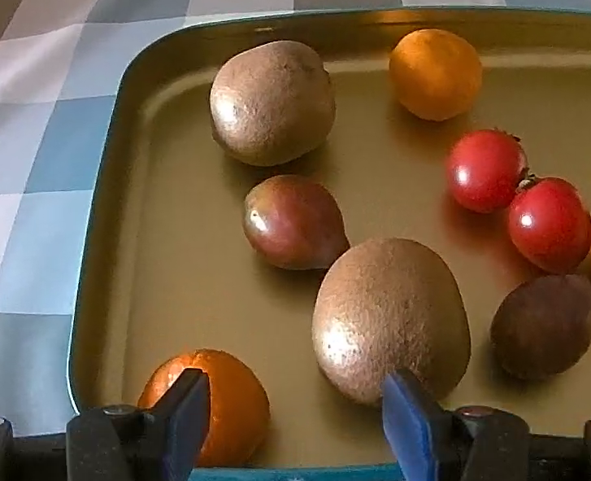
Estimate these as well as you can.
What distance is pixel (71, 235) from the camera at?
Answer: 257 millimetres.
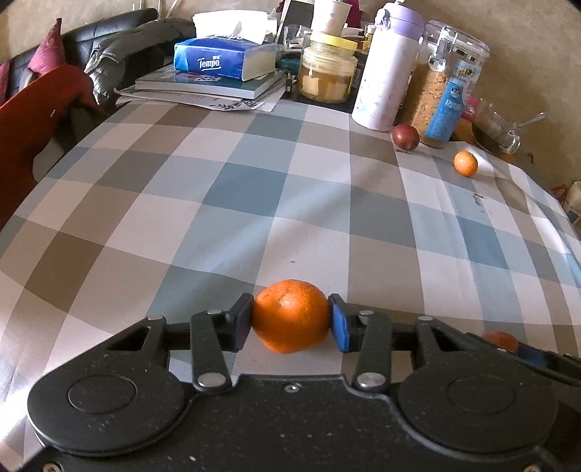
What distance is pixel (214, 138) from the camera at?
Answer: 288 millimetres.
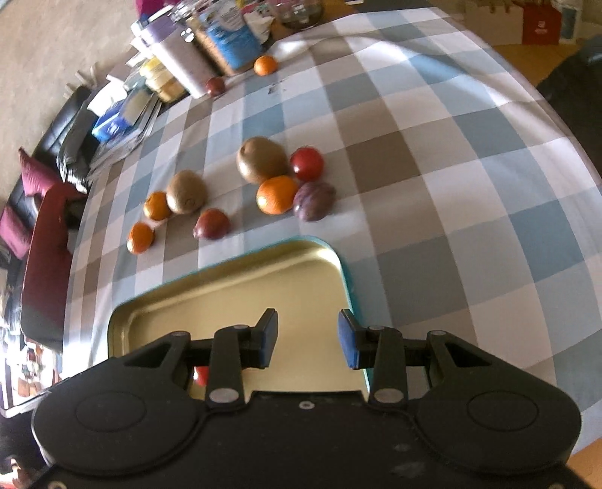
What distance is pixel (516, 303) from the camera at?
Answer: 174 millimetres.
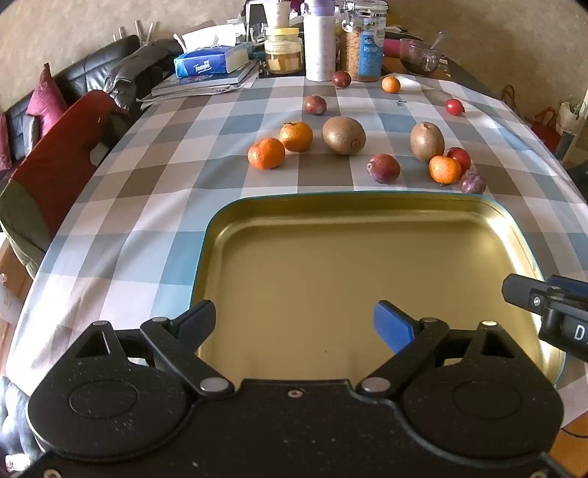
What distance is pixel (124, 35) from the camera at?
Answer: 1178 millimetres.
